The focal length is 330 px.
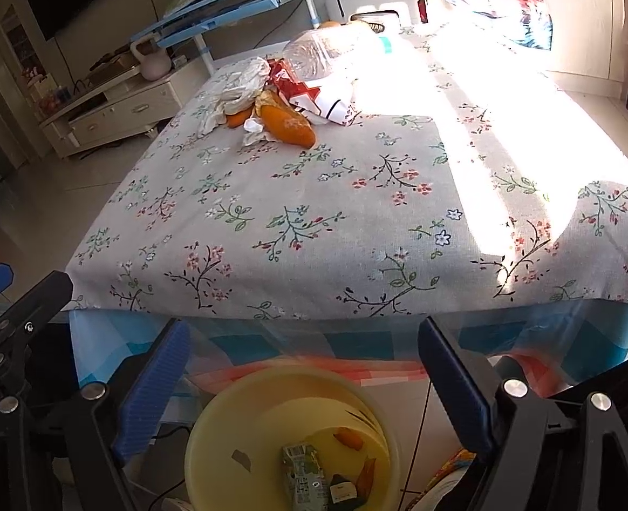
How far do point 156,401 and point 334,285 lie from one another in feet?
0.42

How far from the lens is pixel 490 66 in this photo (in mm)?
295

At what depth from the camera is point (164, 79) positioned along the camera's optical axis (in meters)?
1.31

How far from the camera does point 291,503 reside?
40.1 centimetres

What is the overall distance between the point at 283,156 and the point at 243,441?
13.51 inches

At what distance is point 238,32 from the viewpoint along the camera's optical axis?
134.8 centimetres

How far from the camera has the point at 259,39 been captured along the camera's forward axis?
4.472ft

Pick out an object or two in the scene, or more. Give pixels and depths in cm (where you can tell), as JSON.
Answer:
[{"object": "red-and-white wrapper", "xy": [299, 86], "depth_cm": 26.5}, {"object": "clear plastic bottle", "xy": [330, 54]}, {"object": "crushed green drink carton", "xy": [304, 483], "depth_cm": 41.7}]

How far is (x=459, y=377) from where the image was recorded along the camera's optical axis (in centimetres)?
7.8

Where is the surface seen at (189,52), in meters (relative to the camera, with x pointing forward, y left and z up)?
(1.409, 0.649, 1.049)

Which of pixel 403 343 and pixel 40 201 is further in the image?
pixel 40 201

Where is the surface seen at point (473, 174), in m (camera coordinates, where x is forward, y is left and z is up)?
(0.193, -0.103, 0.051)

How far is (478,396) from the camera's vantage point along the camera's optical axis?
0.07 m

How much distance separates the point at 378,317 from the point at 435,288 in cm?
4.1

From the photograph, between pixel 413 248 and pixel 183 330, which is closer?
pixel 183 330

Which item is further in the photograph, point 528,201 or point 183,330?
point 528,201

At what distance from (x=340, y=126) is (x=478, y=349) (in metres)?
0.23

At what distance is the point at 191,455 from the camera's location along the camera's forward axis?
0.28m
